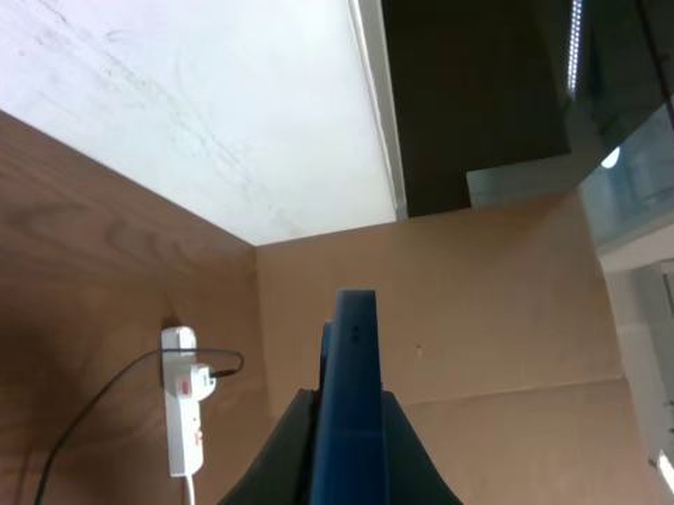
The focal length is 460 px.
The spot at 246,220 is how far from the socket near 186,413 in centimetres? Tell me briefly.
About 40.3 cm, straight-line.
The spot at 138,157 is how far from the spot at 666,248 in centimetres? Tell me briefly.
About 300.9 cm, straight-line.
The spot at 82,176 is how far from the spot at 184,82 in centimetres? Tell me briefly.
About 21.0 cm, straight-line.
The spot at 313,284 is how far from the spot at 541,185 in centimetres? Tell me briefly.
About 56.8 cm, straight-line.
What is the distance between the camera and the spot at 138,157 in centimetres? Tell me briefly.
Somewhere near 59.5 cm.
